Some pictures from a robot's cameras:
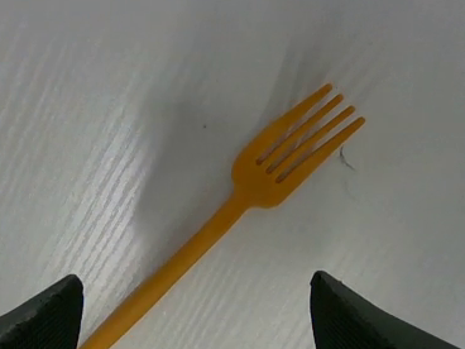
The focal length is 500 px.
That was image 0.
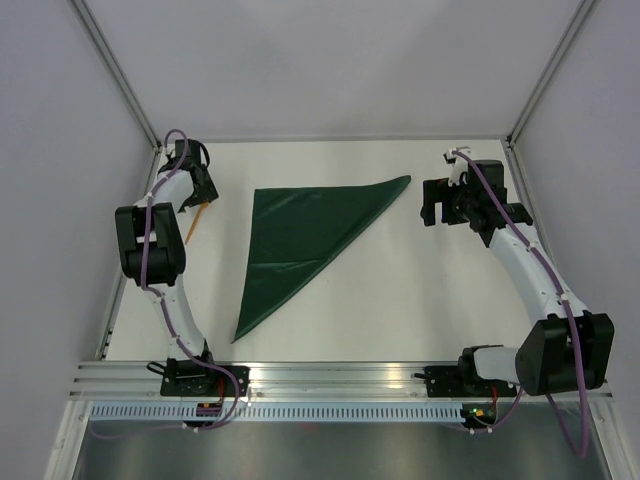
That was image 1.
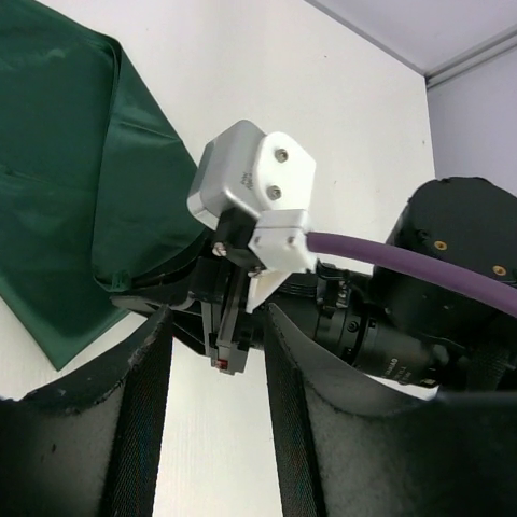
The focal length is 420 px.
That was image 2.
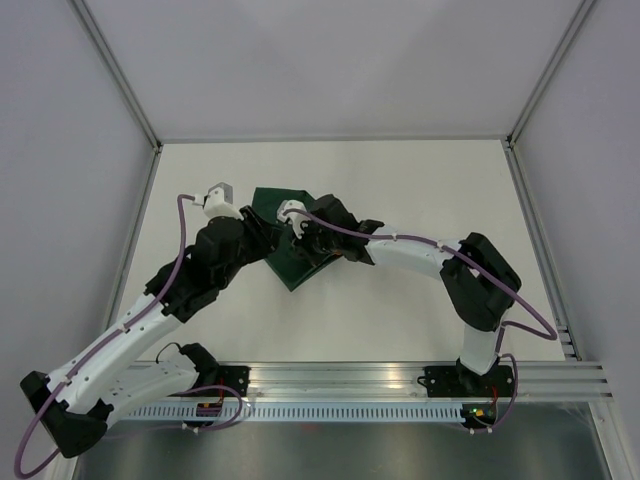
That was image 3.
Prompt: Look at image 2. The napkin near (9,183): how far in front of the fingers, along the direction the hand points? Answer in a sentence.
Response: The napkin near (9,183) is 19.1 cm ahead.

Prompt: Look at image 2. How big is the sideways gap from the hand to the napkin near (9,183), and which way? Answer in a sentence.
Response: It comes to 17.3 cm to the left.

